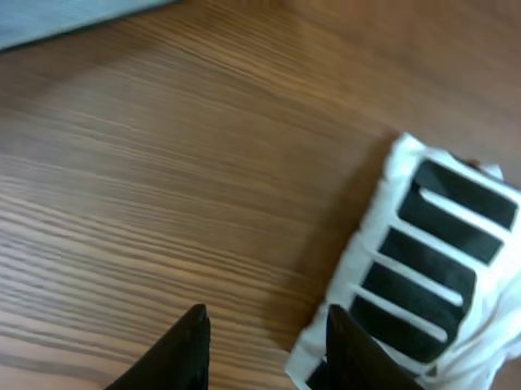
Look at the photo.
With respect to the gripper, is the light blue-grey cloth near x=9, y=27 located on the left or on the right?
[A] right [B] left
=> B
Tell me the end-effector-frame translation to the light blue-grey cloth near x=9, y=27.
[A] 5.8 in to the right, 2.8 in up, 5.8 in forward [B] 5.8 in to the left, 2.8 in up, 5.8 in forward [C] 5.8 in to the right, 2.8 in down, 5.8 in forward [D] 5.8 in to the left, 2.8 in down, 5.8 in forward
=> B
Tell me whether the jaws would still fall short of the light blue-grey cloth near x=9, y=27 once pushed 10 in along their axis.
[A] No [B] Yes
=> A
